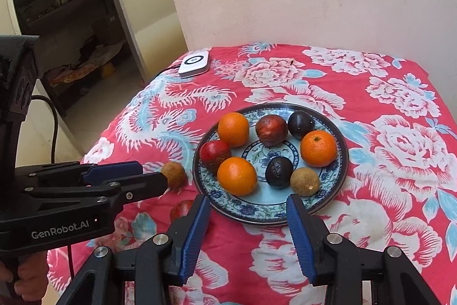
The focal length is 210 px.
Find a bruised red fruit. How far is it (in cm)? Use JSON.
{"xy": [272, 128], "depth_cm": 19.7}
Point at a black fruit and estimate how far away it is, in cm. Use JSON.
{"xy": [279, 169], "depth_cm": 16.8}
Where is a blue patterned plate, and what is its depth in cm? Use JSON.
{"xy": [262, 207], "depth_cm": 16.7}
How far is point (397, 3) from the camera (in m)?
0.26
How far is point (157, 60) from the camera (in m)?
1.44
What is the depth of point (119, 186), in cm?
11.2
